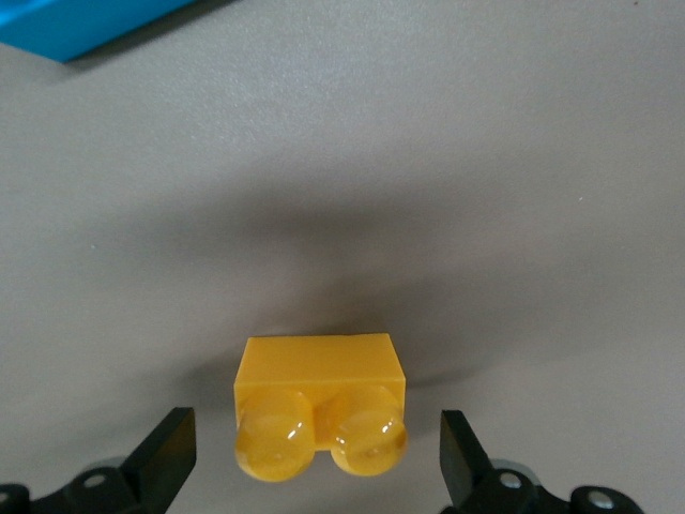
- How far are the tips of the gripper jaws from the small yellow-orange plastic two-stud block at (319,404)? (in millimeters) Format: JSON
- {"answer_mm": 18}
